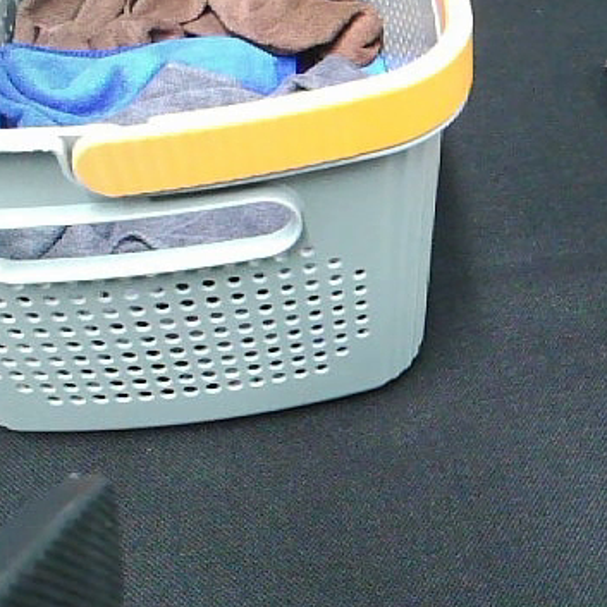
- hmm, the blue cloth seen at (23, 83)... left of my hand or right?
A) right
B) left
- B) left
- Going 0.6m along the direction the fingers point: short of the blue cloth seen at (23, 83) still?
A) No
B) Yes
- A) No
